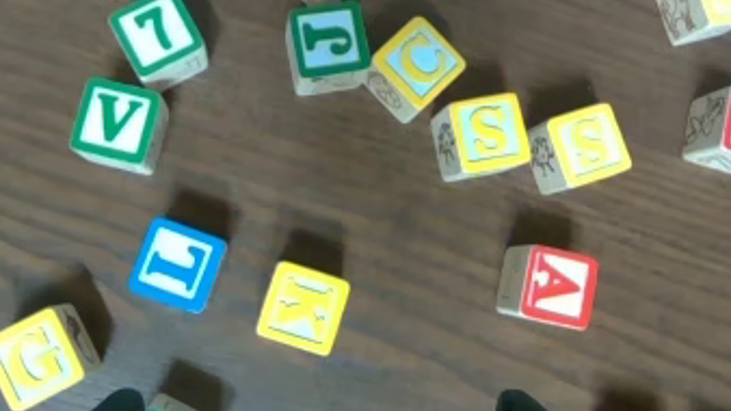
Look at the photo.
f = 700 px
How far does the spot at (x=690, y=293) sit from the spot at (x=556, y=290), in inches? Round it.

3

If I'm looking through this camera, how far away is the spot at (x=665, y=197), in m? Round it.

0.34

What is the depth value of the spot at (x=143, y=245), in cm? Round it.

27

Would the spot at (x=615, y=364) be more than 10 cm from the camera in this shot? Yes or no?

Yes.

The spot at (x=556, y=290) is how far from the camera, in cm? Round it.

29

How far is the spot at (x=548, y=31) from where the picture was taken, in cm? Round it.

33

